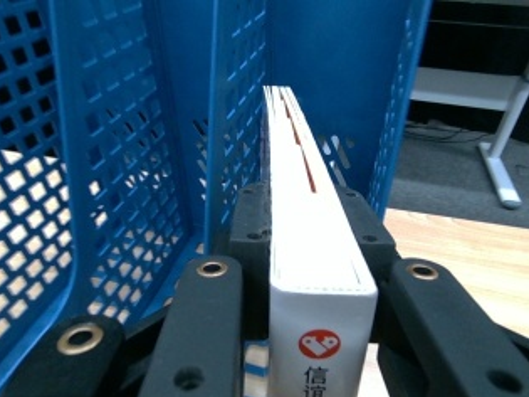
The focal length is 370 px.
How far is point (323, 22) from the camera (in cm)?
22.8
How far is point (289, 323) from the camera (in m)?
0.07
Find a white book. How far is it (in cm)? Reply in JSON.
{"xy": [311, 244], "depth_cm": 7.6}
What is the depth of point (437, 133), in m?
1.86
